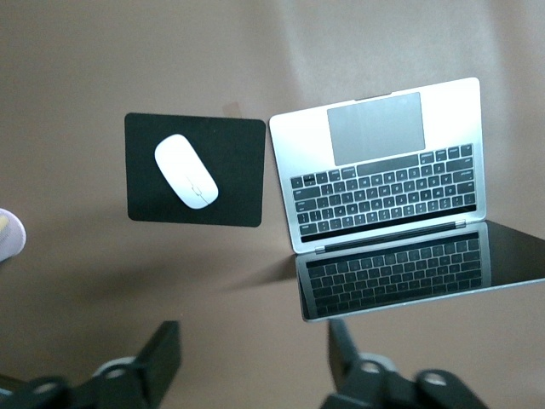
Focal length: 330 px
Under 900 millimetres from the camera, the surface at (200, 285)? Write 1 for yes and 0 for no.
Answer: 1
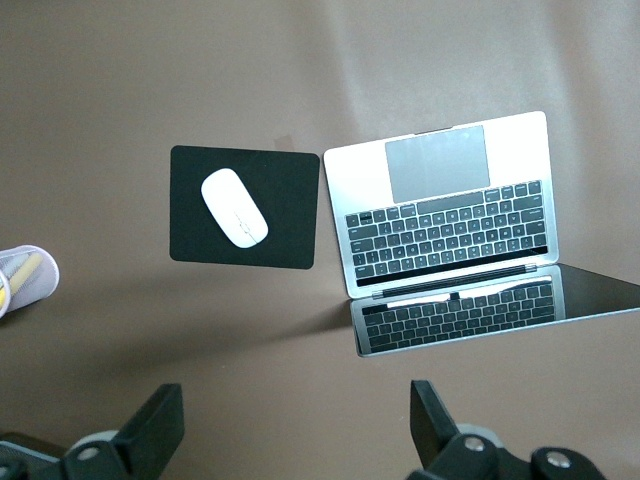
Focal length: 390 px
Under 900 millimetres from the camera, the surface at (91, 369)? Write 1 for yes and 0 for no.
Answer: 1
